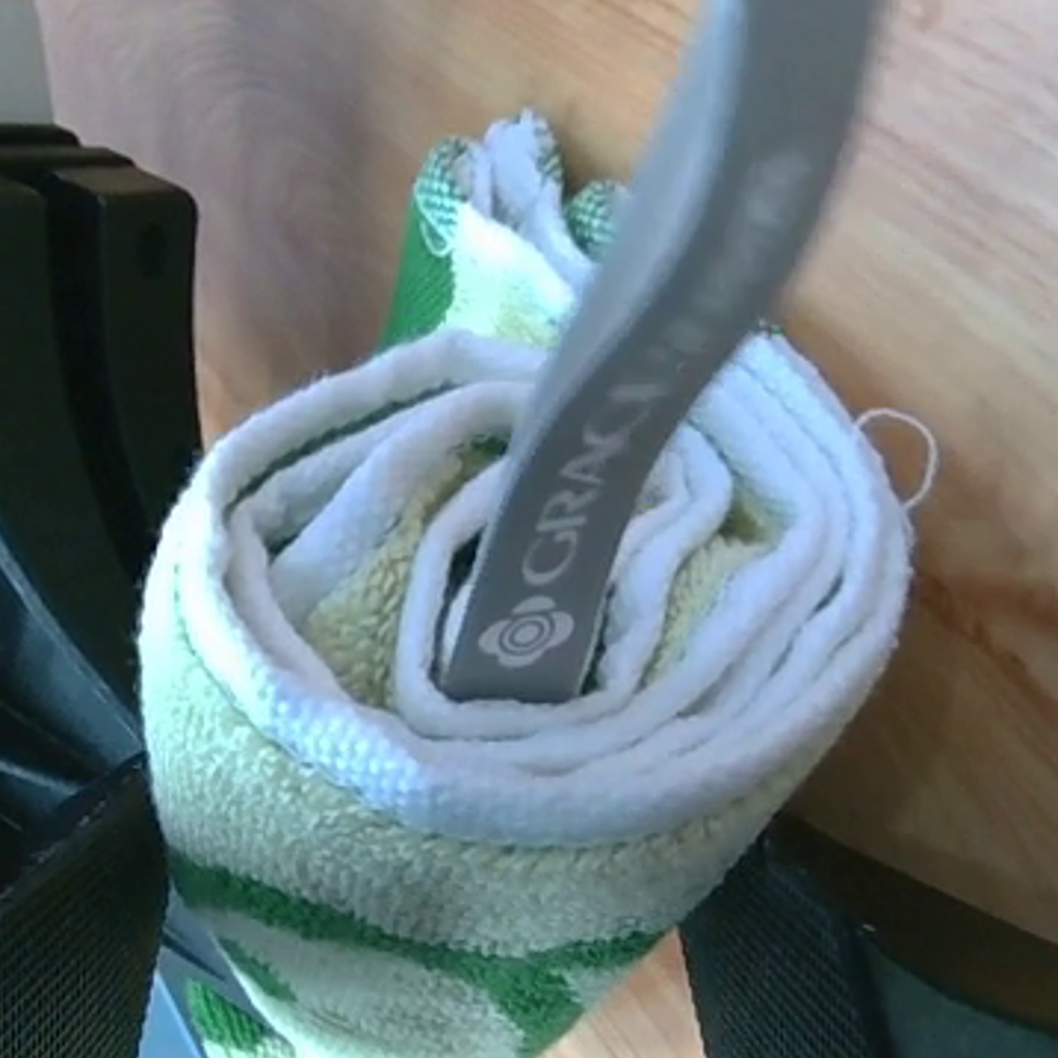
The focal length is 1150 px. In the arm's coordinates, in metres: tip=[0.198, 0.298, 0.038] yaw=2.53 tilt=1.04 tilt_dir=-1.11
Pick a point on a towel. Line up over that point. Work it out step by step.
Towel: pixel (424, 873)
Where the gripper would land: (588, 734)
Offset right in the picture ~ 0.040 m (as if seen from straight overhead; perspective puts the point's pixel left of the landing spot)
Offset up in the picture ~ 0.022 m (as if seen from straight overhead; perspective puts the point's pixel below the landing spot)
Picture right, in the arm's axes = (cos(yaw), sin(yaw)) = (cos(2.53), sin(2.53)) = (-0.819, 0.574)
Picture up, in the arm's axes = (-sin(yaw), cos(yaw)) = (-0.574, -0.819)
Move = offset right * picture right + offset up * picture up = 0.040 * (-0.819, 0.574) + 0.022 * (-0.574, -0.819) = (-0.045, 0.005) m
Target = tip + move = (0.198, 0.298) + (-0.045, 0.005) = (0.153, 0.303) m
Length of the move = sqrt((-0.045)**2 + 0.005**2) = 0.045 m
Already lined up (within 0.02 m)? 0.045 >= 0.02, so no
